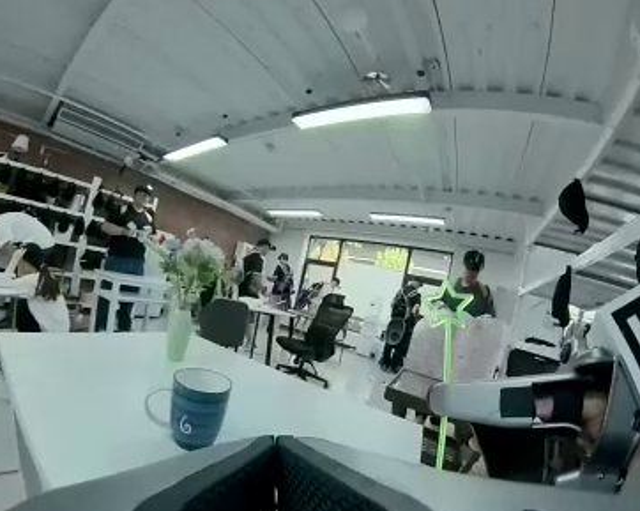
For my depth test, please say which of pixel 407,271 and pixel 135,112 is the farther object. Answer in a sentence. Seen from the camera, of pixel 407,271 and pixel 135,112 the further one is pixel 407,271.
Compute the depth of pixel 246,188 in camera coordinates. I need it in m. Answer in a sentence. Measured from the camera, pixel 246,188 is 6.51 metres away.
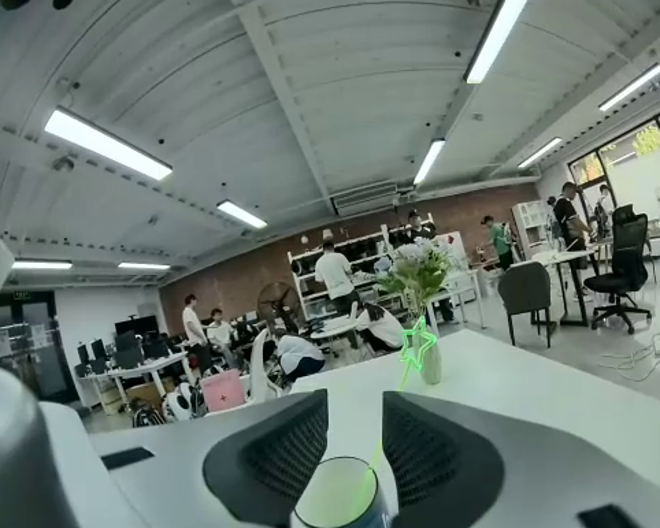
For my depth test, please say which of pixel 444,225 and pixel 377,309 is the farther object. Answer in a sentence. Seen from the camera, of pixel 444,225 and pixel 377,309 the further one is pixel 444,225.
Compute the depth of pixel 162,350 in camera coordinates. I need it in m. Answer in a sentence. Measured from the camera, pixel 162,350 is 2.77 metres away.
